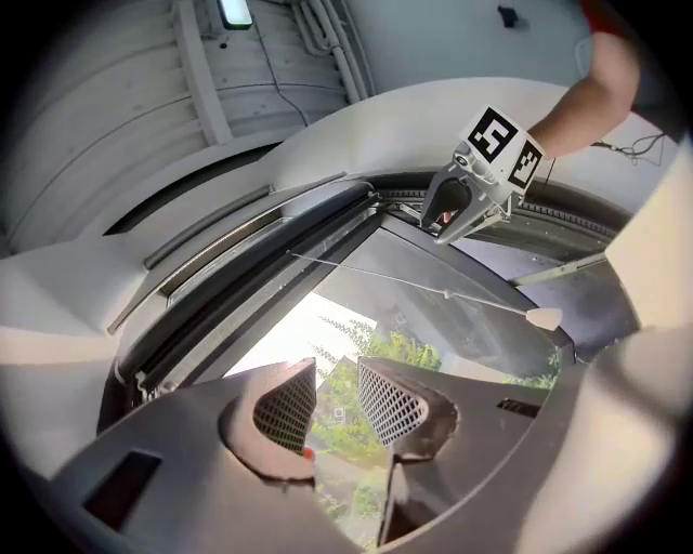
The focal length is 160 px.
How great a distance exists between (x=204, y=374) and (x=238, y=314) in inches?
4.71

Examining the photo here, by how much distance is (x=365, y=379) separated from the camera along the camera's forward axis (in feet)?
0.328

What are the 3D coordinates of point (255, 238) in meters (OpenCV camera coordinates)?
(-0.477, -0.211, 0.791)

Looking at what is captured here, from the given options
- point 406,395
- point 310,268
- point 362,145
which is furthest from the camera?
point 362,145

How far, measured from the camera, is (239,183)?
691mm

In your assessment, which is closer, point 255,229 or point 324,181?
point 324,181

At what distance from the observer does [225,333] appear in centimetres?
21.4

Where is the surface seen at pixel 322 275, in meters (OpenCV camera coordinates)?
(-0.049, -0.006, 0.344)

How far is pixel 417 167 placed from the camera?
14.61 inches

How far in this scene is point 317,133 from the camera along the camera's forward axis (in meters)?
0.456

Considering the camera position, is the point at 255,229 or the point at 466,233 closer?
the point at 466,233

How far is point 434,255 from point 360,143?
0.405m

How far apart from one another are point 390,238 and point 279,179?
668 mm

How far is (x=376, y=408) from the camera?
0.093 m

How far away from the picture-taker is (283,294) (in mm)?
282

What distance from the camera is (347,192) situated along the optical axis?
1.320 ft

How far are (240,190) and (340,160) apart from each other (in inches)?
22.44

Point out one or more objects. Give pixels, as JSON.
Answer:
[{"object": "pull cord", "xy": [447, 292]}]
